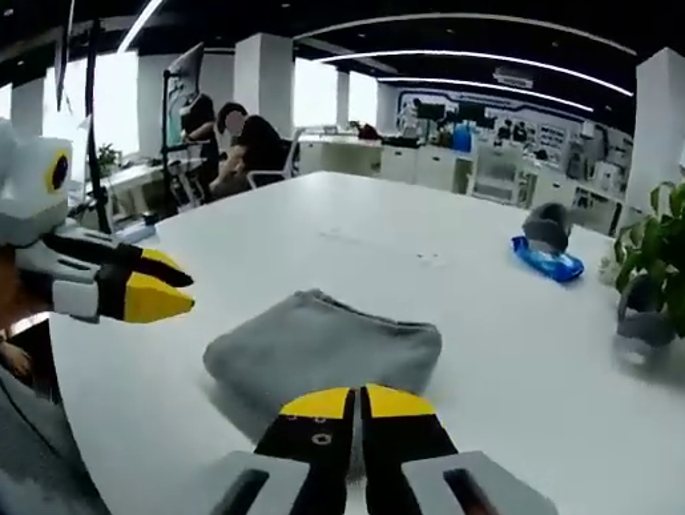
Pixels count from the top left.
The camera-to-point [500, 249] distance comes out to 55.0 cm.
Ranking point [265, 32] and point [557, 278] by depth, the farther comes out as point [265, 32].
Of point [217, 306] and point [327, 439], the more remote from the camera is point [217, 306].
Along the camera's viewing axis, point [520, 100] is 481.5 cm out.
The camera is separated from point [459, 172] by 248.3 cm.
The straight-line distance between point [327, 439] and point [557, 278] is 55.1 cm.
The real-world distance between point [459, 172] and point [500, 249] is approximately 223.8 cm.
